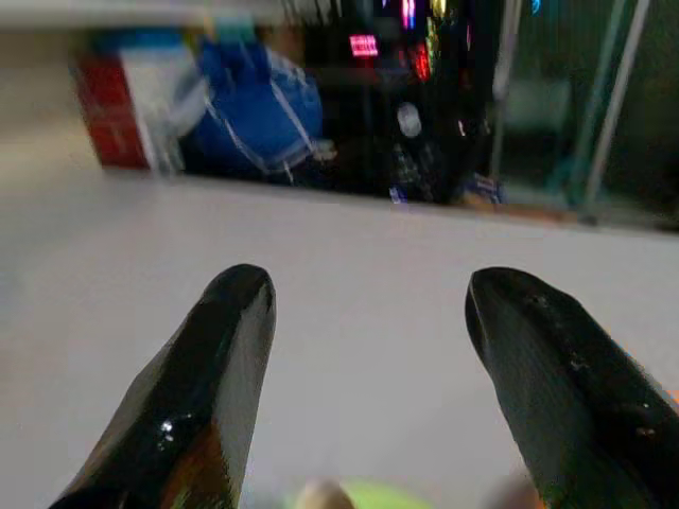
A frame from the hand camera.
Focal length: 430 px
How far away from the viewer does pixel [298, 169] sit?
Answer:
82.9 cm.
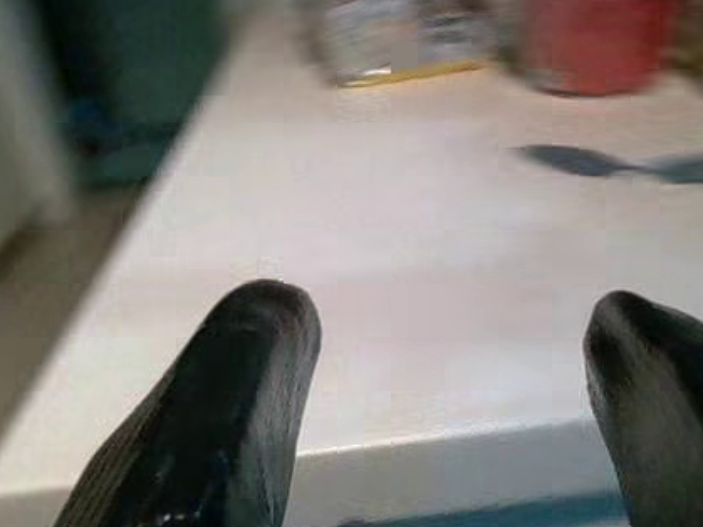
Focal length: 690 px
How far away from the viewer does pixel [588, 183] sit?
Answer:
35.6 cm.
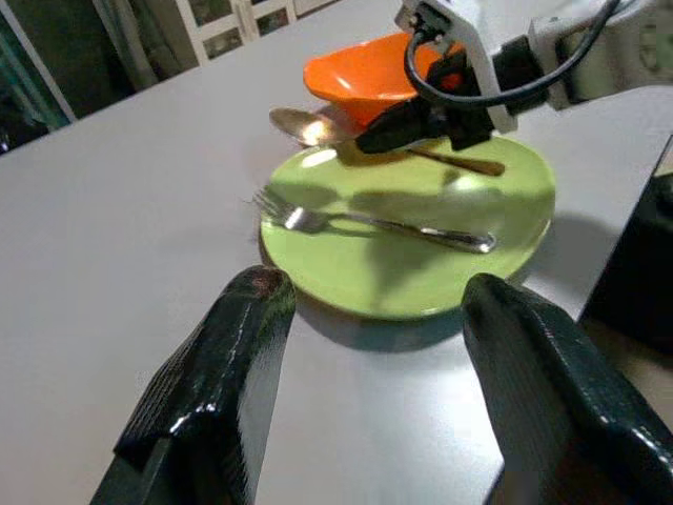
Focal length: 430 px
How far away from the viewer does pixel [303, 164] sit?
Answer:
37.6 cm.
